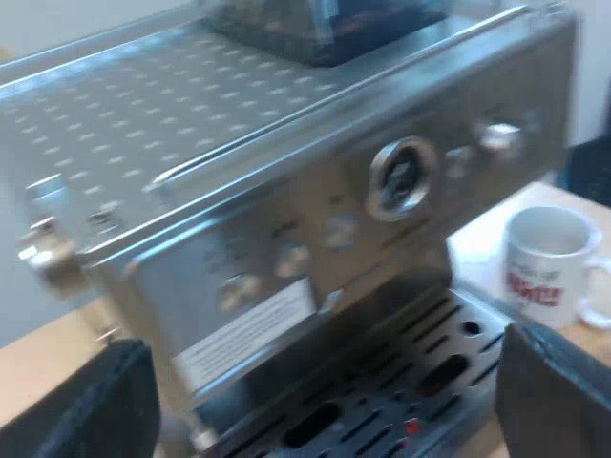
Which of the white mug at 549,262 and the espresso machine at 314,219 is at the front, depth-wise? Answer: the espresso machine
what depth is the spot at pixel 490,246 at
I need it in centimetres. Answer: 67.6 centimetres
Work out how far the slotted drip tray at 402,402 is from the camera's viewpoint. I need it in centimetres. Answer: 45.5 centimetres
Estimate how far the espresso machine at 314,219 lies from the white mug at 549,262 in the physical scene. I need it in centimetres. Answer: 32.9 centimetres
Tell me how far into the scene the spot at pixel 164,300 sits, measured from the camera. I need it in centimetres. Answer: 22.8 centimetres
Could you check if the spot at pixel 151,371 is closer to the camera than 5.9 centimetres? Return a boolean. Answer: false
